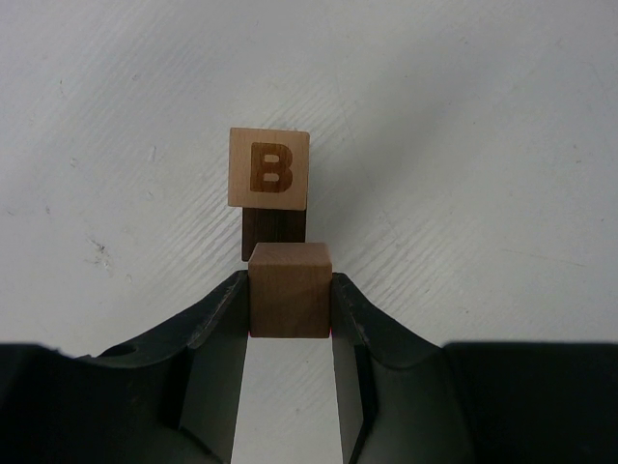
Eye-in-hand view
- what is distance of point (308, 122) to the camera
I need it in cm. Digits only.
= 19.7
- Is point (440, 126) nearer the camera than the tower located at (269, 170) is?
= no
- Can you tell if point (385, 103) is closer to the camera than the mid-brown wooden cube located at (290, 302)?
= no
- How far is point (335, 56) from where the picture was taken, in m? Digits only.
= 0.192
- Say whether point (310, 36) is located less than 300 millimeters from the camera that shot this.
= yes
